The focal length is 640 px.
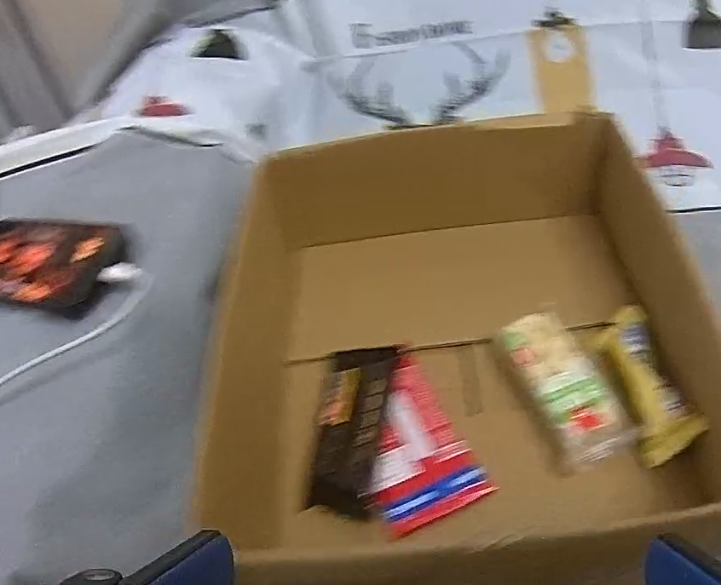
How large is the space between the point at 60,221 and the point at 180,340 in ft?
0.47

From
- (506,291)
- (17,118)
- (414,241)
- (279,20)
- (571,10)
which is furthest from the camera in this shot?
(17,118)

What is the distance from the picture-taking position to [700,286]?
0.32m

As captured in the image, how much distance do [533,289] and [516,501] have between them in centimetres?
18.3

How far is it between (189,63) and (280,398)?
1.285 feet

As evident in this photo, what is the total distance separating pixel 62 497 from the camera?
30.8 cm

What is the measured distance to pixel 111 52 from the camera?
0.71 m

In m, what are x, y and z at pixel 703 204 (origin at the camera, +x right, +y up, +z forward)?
(0.323, 0.094, 0.542)

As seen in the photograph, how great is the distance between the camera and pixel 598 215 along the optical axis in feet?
1.70

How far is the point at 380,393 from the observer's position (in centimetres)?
41.1

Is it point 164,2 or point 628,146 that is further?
point 164,2

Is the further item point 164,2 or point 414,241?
point 164,2

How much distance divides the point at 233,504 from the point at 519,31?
551mm

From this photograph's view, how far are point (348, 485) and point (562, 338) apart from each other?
17.0 cm

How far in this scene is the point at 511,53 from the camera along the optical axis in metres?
0.64

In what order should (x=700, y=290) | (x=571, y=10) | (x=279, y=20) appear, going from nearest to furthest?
(x=700, y=290)
(x=571, y=10)
(x=279, y=20)

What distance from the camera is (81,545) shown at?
30.0cm

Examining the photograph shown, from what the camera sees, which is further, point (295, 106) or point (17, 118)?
point (17, 118)

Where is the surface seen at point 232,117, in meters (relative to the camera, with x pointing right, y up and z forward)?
(-0.118, 0.160, 0.556)

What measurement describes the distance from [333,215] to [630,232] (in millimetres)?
246

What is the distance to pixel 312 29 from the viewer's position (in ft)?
2.18

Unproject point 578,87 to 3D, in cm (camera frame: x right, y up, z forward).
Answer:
(22.2, 22.4, 62.2)

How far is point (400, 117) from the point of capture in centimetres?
68.0
